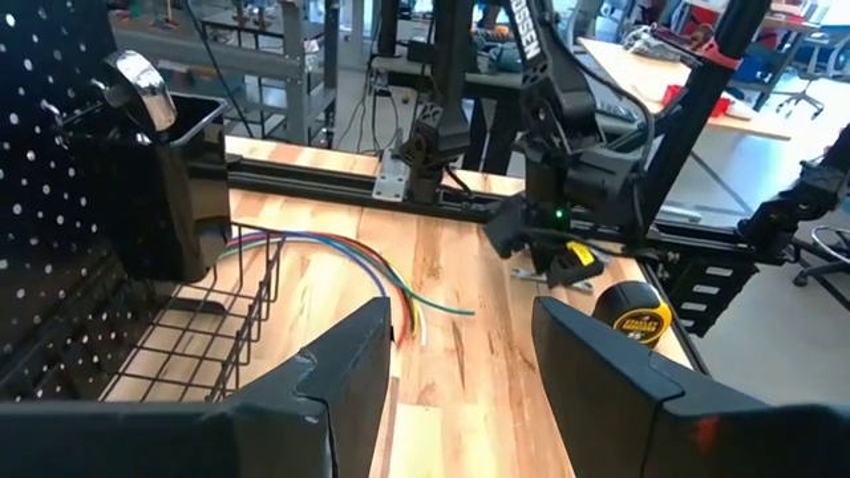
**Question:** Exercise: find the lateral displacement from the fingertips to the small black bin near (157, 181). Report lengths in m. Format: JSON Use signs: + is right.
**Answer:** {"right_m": -0.200}

